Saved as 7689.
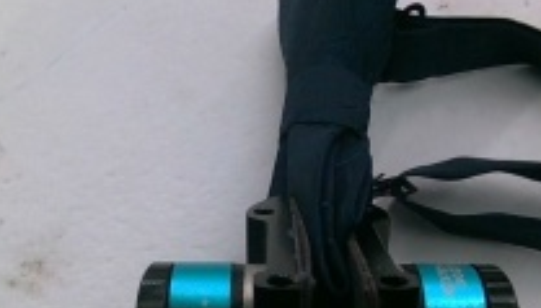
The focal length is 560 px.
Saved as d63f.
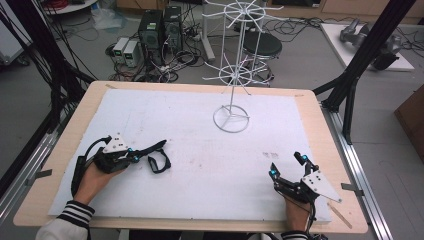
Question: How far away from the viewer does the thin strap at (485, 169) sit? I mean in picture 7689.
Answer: ~13.6 cm

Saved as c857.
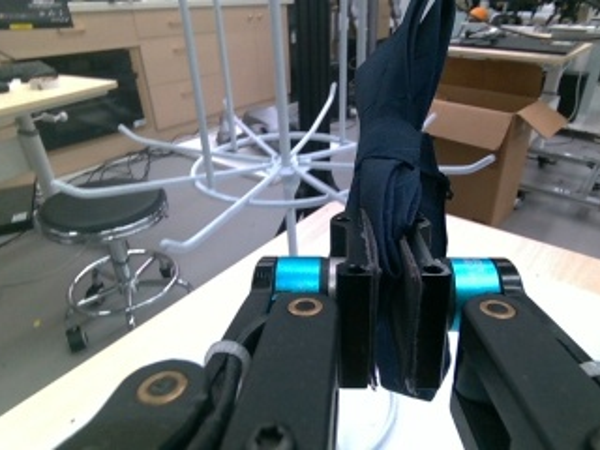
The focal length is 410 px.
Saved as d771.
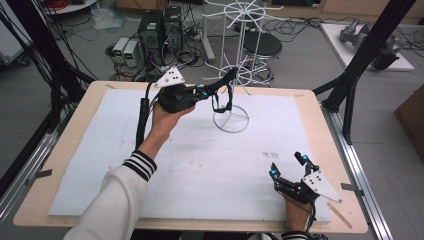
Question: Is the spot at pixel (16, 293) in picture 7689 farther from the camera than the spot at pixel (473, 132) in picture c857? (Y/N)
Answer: N

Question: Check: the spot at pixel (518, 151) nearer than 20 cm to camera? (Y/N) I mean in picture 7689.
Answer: Y

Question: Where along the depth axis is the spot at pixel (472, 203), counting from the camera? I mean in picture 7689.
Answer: ~14.2 cm

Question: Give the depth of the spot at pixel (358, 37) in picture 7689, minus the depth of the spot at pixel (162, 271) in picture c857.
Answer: -136.7 cm

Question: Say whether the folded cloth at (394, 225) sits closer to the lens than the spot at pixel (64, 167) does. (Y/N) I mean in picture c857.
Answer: Y

